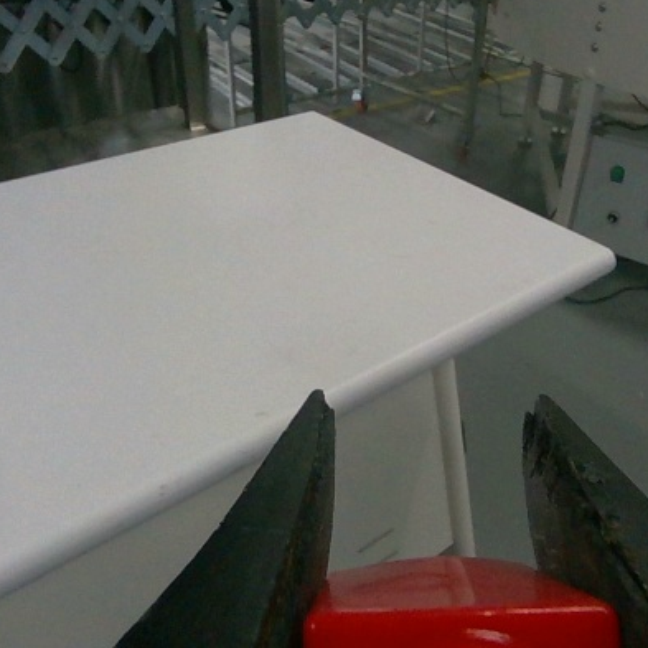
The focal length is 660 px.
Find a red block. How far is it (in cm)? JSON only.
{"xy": [462, 617], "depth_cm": 6.5}
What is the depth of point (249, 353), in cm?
47.8
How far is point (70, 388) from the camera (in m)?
0.447
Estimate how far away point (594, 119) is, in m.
1.652
